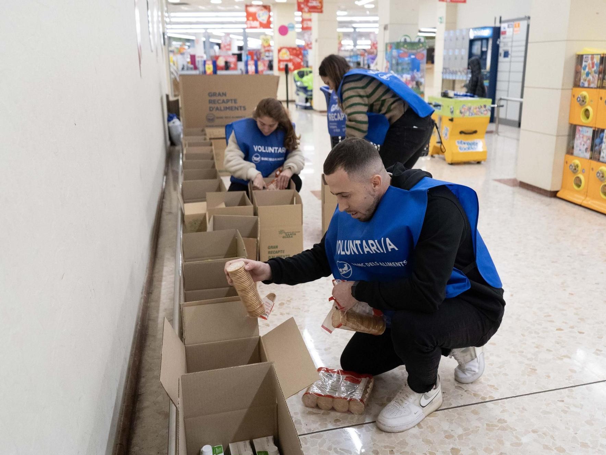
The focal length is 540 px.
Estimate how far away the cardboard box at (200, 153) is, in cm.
453.1
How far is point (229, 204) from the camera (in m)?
3.24
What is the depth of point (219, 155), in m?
5.98
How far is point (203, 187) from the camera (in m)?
3.59
